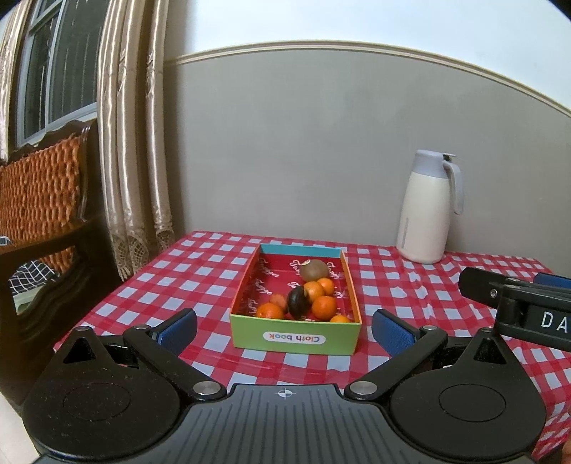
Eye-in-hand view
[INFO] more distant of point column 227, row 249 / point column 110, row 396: point column 227, row 249
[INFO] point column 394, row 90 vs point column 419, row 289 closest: point column 419, row 289
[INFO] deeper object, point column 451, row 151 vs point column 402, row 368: point column 451, row 151
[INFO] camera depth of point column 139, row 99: 57.1 cm
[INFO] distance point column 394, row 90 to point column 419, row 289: 48.4 cm
